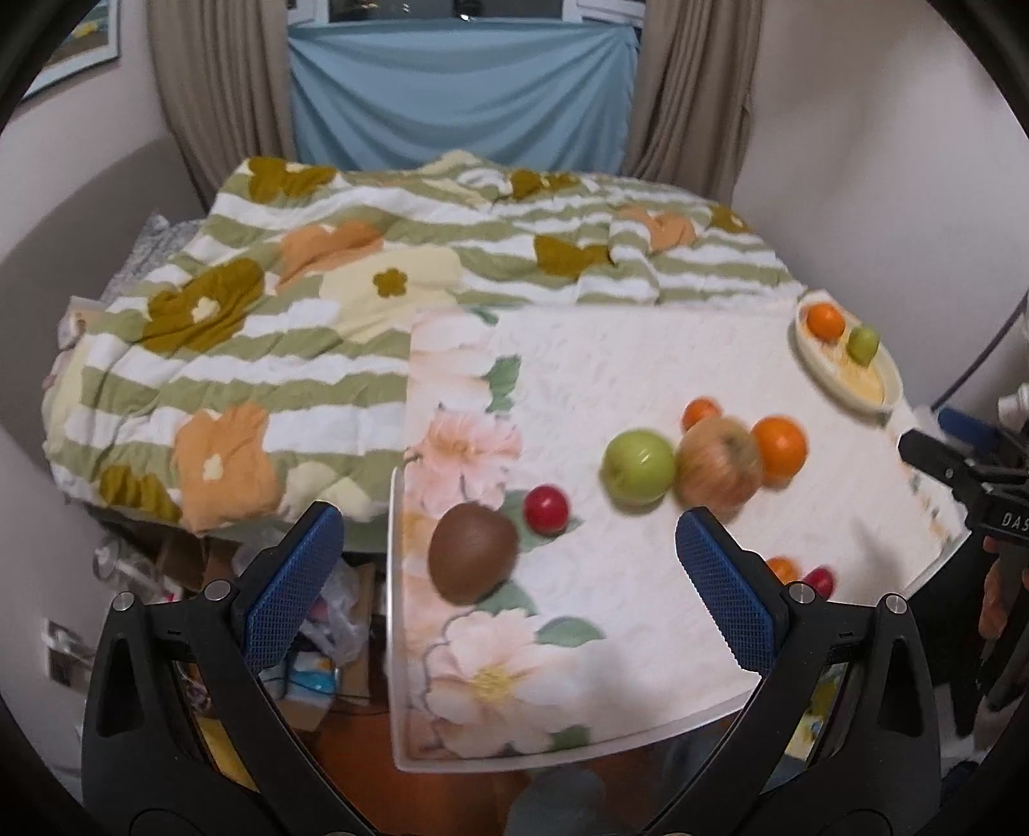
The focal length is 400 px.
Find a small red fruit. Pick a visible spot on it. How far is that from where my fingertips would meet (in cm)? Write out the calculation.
Where the fingertips would meet: pixel (511, 497), depth ~ 13.1 cm
Small red fruit: pixel (545, 510), depth ~ 25.3 cm
Ahead = object depth - fingertip depth = 25.3 - 13.1 = 12.2 cm
Right of the fingertips ~ 2.2 cm
Down from the fingertips ~ 4.2 cm
Distance = sqrt(ahead**2 + right**2 + down**2) = sqrt(12.2**2 + 2.2**2 + 4.2**2) = 13.1 cm
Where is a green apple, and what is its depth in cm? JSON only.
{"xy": [638, 467], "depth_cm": 25.3}
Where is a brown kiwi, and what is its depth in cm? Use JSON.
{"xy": [473, 554], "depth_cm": 21.9}
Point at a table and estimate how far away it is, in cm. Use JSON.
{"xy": [472, 649], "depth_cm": 21.0}
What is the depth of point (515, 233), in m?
0.814
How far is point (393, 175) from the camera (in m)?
1.119
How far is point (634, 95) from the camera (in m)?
1.113
